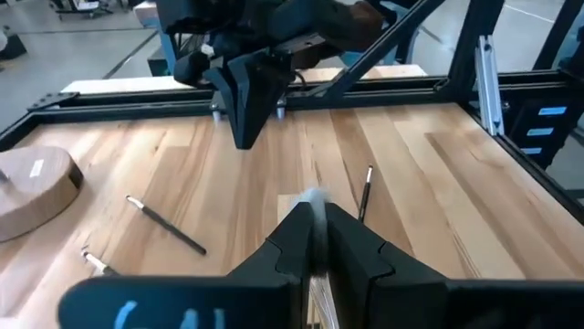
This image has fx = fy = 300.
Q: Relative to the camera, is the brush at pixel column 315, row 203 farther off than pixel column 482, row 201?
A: no
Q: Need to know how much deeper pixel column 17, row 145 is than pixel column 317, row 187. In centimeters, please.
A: 9.3 cm
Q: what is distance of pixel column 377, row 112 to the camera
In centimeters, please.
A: 49.8 cm
